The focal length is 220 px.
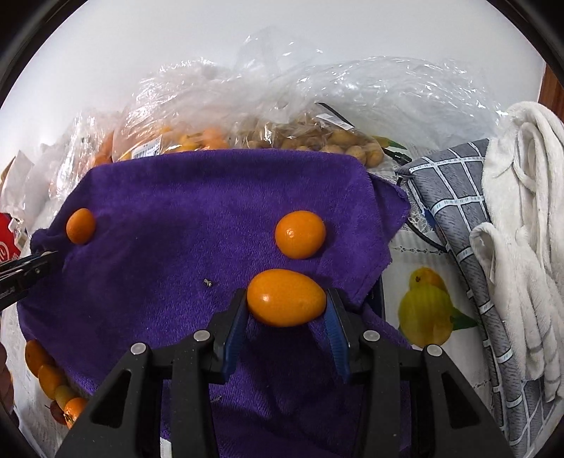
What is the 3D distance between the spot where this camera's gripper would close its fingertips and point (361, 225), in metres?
0.065

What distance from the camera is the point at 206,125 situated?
0.212 meters

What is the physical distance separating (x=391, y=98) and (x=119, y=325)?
0.278 meters

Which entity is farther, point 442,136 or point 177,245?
point 442,136

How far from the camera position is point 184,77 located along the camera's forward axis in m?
0.184

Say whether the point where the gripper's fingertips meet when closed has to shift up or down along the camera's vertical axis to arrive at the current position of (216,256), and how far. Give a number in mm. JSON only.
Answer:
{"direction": "up", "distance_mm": 25}

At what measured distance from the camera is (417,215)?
17.6 centimetres

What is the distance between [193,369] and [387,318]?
0.390 ft

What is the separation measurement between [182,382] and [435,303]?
0.162 meters

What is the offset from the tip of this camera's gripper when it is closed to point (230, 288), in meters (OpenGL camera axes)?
(-0.037, 0.005, -0.006)

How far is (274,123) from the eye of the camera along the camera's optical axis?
19.7cm

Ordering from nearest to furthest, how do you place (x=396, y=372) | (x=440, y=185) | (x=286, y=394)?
(x=396, y=372) < (x=286, y=394) < (x=440, y=185)

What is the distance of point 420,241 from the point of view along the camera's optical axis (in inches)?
6.36

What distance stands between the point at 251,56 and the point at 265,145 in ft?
0.336

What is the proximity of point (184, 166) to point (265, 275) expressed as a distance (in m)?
0.143

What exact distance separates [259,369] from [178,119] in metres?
0.265

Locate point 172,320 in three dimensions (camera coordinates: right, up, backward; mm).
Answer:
(-75, -53, -122)

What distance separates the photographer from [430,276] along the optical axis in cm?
14.2

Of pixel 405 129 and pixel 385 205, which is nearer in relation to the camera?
pixel 385 205

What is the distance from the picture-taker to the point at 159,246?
0.510 ft

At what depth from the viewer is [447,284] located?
5.34 inches

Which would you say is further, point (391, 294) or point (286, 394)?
point (391, 294)

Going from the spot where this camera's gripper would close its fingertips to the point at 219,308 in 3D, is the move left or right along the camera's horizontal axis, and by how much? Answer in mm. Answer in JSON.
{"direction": "left", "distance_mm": 43}

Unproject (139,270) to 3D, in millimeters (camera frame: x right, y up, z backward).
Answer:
(-117, -24, -143)

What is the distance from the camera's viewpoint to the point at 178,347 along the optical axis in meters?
0.066

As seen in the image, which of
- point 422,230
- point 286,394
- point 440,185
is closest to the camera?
point 286,394

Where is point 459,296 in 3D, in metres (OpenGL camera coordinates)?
(0.138, -0.046, -0.129)
